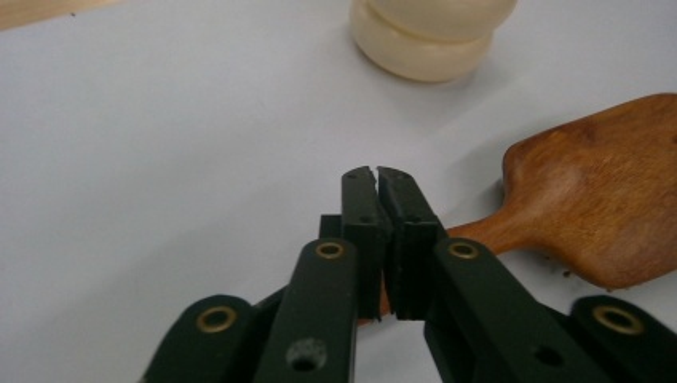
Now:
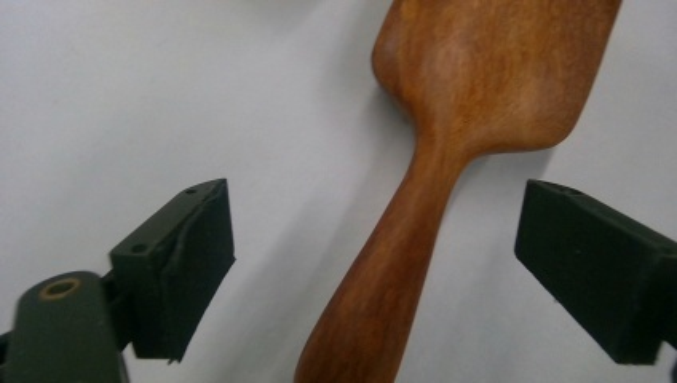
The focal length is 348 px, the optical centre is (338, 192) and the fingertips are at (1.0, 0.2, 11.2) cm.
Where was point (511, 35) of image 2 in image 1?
[618, 192]
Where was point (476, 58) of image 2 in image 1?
[581, 187]
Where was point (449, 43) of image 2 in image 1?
[568, 168]
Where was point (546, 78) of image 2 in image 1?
[626, 235]
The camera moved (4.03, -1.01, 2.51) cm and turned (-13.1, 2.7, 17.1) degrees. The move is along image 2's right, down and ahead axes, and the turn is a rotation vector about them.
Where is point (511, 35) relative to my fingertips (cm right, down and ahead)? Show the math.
In image 1: (618, 192)
Lens distortion: small
Corrected for the turn = (618, 192) rotated by (13.1, -2.7, -17.1) degrees = (582, 31)
Disparity in x = 582 - 511 = 71 px
Pixels from centre = 582 - 338 = 244 px
Depth = (focal length × move right - pixels from centre × move ahead) / disparity = (348 × 4.03 - 244 × 2.51) / 71 = (1402.44 - 612.44) / 71 = 790 / 71 = 11.1 cm
Right of the camera = (x - centre x) × depth / focal length = (511 - 338) × 11.1 / 348 = 5.5 cm
Down from the camera = (y - centre y) × depth / focal length = (35 - 192) × 11.1 / 348 = -5.0 cm
From the fingertips = (right, down, depth) - fingertips = (5.5, -5.0, 11.1) - (1.0, 0.2, 11.2) = (4.5, -5.2, -0.1) cm
If I closed now, would that point be between the fingertips? no
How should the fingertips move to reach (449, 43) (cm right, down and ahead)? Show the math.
In image 1: (568, 168)
Lens distortion: small
Corrected for the turn = (568, 168) rotated by (13.1, -2.7, -17.1) degrees = (530, 20)
Disparity in x = 530 - 449 = 81 px
Pixels from centre = 530 - 338 = 192 px
Depth = (focal length × move right - pixels from centre × move ahead) / disparity = (348 × 4.03 - 192 × 2.51) / 81 = (1402.44 - 481.92) / 81 = 920.52 / 81 = 11.4 cm
Right of the camera = (x - centre x) × depth / focal length = (449 - 338) × 11.4 / 348 = 3.6 cm
Down from the camera = (y - centre y) × depth / focal length = (43 - 192) × 11.4 / 348 = -4.9 cm
From the fingertips = (right, down, depth) - fingertips = (3.6, -4.9, 11.4) - (1.0, 0.2, 11.2) = (2.6, -5.1, 0.2) cm
If I closed now, would that point be between the fingertips? no
